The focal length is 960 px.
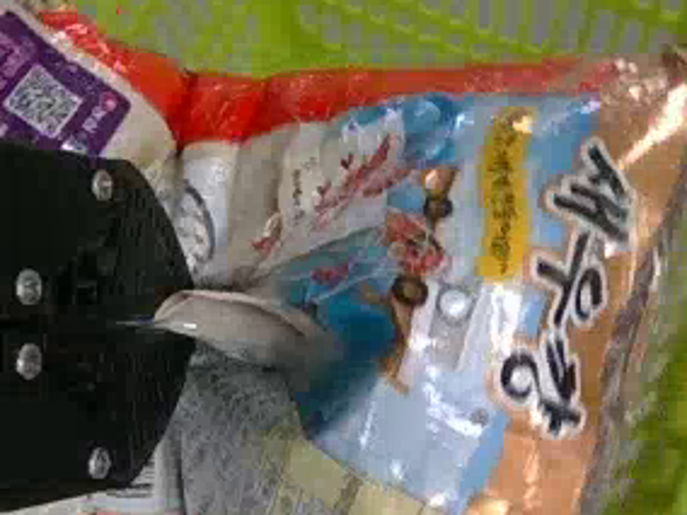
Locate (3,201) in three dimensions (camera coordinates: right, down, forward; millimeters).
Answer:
(-44, -7, 137)

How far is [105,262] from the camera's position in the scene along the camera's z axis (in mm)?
154

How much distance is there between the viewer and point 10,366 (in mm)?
137

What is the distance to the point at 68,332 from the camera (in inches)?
5.79

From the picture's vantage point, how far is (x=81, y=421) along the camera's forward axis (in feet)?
0.488

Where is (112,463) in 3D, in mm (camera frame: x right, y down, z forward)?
(-35, 32, 153)

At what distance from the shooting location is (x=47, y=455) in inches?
5.59

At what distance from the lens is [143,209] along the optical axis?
162 mm

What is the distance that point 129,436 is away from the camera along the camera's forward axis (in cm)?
15.7

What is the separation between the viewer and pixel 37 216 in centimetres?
14.2

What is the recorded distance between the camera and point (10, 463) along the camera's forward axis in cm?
13.6
